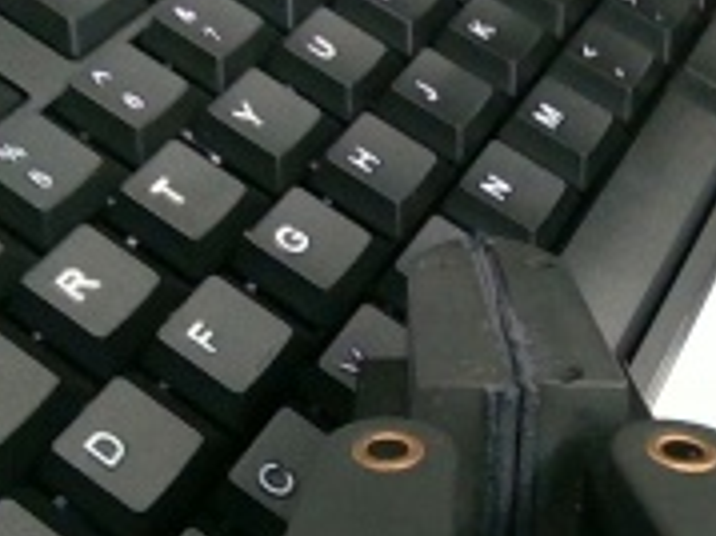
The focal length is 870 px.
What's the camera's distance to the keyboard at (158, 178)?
12.9 cm
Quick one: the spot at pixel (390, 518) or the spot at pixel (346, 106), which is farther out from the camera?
the spot at pixel (346, 106)
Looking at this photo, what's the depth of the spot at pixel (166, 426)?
11.1 cm
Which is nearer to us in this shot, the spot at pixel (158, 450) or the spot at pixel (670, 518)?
the spot at pixel (670, 518)
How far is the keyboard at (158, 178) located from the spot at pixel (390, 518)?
8.1 cm
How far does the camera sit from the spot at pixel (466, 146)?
14.3 cm
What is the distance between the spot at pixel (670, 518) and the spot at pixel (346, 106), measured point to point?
9.7 cm
